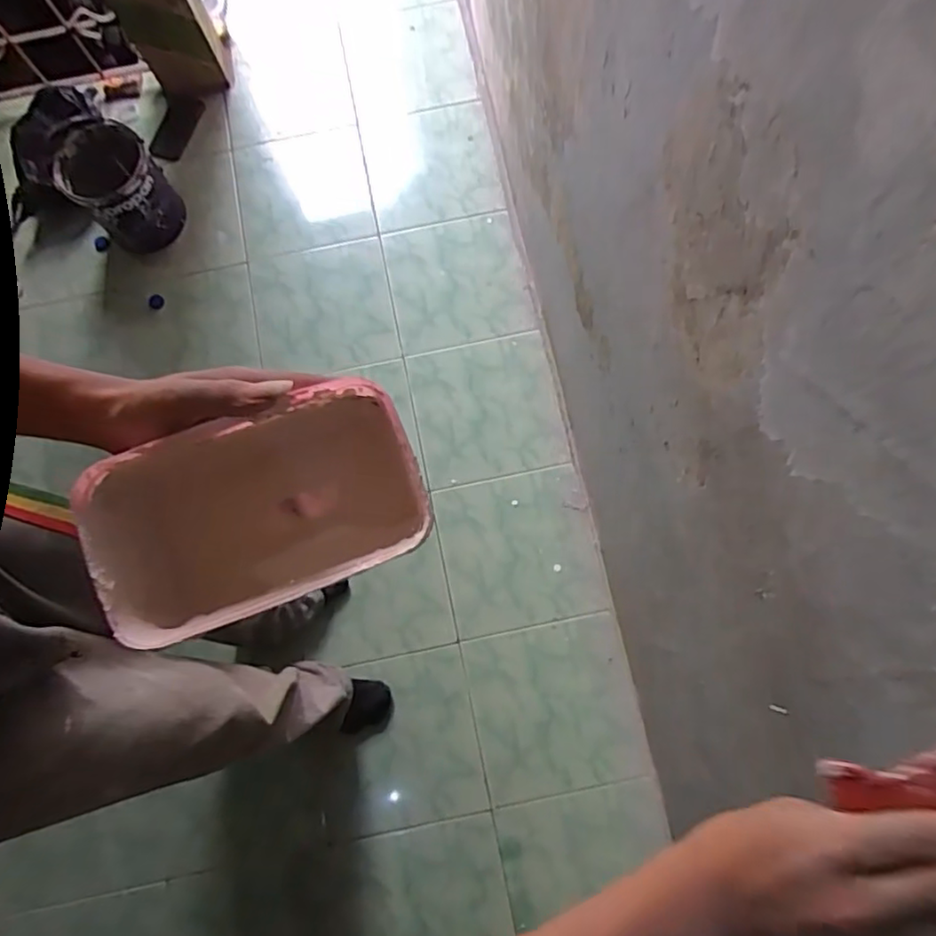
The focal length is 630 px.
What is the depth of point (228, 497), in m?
0.351
